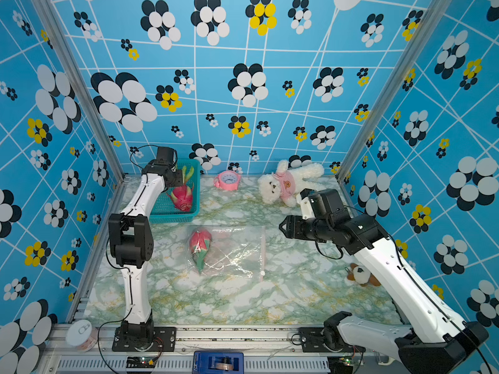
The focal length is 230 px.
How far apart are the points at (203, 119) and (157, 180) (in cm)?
46.9
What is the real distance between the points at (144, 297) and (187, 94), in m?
0.761
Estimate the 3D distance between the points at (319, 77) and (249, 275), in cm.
79.1
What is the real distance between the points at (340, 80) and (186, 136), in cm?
67.2
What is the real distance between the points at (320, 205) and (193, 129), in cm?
70.7
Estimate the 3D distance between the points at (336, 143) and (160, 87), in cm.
83.9
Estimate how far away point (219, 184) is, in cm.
117.7
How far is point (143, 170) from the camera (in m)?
0.708
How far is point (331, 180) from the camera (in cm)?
120.1
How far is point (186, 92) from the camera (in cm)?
93.4
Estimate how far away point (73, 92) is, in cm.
86.6
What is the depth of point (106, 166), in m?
1.135
